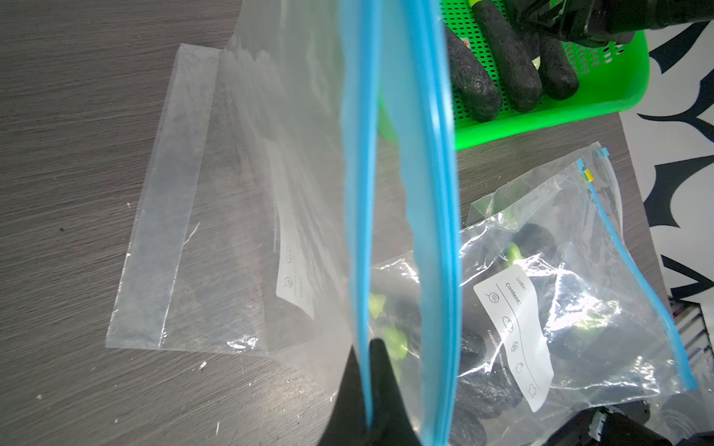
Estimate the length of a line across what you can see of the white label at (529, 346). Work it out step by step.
Physical size ≈ 12.9 cm
Edge pixels: (496, 273), (549, 389)
Apparent size = √((549 − 496)² + (389 − 273)²) = 128 px
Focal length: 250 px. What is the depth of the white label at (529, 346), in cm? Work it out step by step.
Depth = focal length × physical size / apparent size = 250 × 12.9 / 128 = 25.2 cm
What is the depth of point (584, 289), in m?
0.261
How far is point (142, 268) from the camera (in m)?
0.220
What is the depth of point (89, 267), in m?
0.209
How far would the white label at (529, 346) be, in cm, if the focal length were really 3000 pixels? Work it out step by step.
Depth = focal length × physical size / apparent size = 3000 × 12.9 / 128 = 302.3 cm
